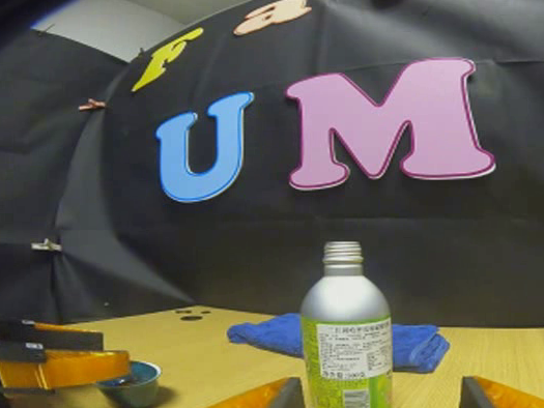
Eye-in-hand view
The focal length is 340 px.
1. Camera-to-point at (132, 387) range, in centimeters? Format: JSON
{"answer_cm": 26.4}
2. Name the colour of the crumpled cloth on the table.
The cloth is blue.
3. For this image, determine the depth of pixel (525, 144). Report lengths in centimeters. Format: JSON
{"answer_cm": 41.5}
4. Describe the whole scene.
A metallic bottle with a printed label stands on a light wooden table, with a crumpled cloth behind it and a small bowl-like container to the left. A dark backdrop decorated with large colourful letters hangs behind the table. Orange and black gripper parts show along the lower edges of the view.
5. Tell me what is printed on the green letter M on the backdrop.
The letter M is pink with a darker outline, not green, and nothing seems to be printed on it.
